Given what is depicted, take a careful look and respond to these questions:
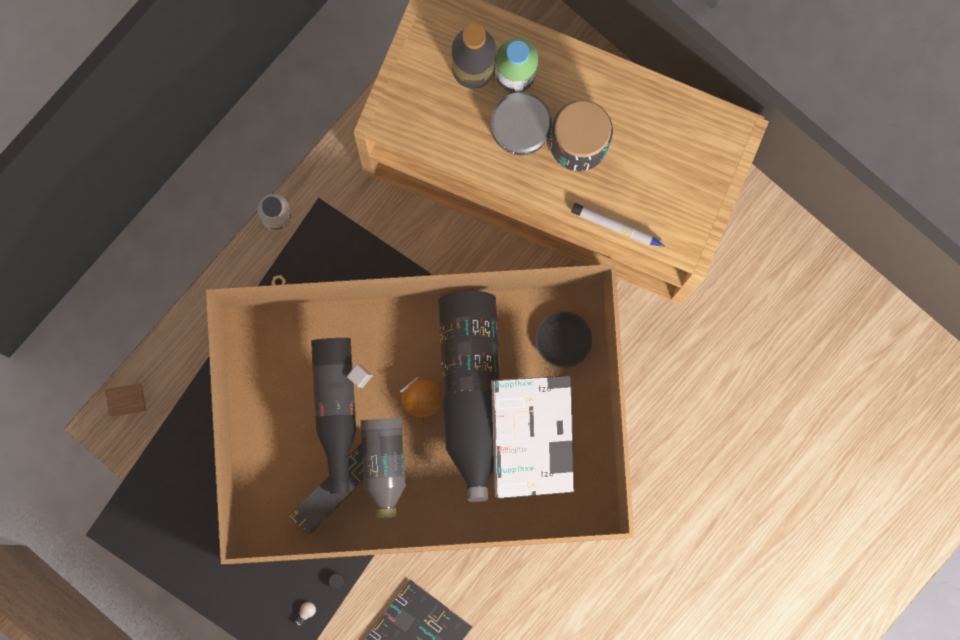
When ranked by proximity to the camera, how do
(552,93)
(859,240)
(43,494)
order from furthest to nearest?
(43,494) → (859,240) → (552,93)

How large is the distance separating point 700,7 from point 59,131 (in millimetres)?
1439

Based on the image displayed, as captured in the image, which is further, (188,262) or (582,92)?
(188,262)

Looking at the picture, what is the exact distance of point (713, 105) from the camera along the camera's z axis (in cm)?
369.8

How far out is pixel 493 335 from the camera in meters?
3.951

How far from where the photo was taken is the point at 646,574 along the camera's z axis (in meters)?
4.035

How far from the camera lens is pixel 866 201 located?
373.7cm

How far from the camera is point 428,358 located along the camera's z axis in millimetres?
4058

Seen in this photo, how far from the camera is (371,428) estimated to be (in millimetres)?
3902

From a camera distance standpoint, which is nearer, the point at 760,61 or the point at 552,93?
the point at 552,93

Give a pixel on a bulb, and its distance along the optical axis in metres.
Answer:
(305,612), 4.003 metres

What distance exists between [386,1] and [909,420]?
1341 millimetres

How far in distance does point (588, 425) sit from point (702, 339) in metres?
0.222

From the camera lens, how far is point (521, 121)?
3658 millimetres

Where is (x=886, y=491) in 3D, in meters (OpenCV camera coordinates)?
(0.625, 0.264, 4.049)

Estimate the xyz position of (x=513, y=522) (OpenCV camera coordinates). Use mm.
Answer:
(51, 311, 4037)

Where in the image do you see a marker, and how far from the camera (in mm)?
[615, 225], 3666 mm

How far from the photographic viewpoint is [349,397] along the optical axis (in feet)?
12.890

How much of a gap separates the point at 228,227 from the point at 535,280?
38.71 inches
